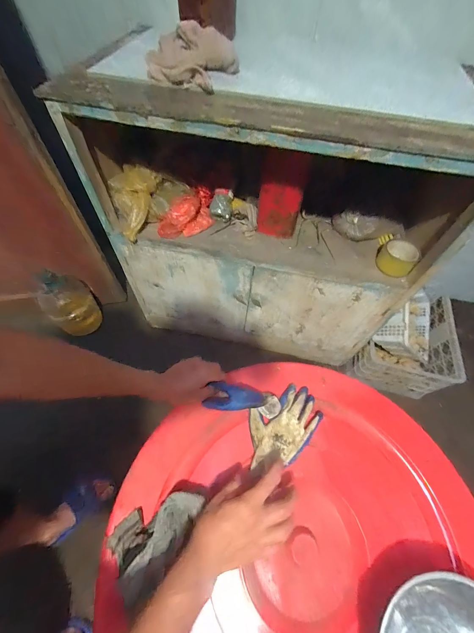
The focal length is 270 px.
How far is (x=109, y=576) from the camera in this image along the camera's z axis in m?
0.411

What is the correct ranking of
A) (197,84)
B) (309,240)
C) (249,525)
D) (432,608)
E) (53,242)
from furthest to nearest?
(53,242), (309,240), (197,84), (432,608), (249,525)

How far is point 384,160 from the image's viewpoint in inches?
19.00

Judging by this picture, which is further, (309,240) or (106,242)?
(106,242)

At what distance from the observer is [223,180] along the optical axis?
79.2 centimetres

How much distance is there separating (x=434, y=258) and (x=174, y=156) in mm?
766

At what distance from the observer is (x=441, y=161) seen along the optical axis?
1.522 feet

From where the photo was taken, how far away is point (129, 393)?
1.349 ft

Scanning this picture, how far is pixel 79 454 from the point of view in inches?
33.02

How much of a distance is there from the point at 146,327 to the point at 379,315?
3.733 ft

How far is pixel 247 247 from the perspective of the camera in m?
0.786

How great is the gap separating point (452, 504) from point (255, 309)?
27.03 inches

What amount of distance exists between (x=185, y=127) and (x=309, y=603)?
831 mm

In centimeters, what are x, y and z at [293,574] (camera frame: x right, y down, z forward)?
(9.3, 42.3, 44.2)

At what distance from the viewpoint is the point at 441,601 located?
1.360 ft

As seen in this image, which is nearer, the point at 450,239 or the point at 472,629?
the point at 472,629

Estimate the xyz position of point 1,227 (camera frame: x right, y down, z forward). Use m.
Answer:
(-0.810, -0.306, 0.925)

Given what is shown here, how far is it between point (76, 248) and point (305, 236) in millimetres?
861

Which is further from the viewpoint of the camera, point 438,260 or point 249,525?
point 438,260

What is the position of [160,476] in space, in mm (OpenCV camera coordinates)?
(-141, 296, 496)

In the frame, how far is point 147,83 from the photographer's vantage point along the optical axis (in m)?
0.551

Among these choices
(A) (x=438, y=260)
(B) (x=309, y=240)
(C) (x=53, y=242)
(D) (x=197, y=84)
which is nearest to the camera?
(D) (x=197, y=84)

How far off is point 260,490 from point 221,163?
0.767 metres
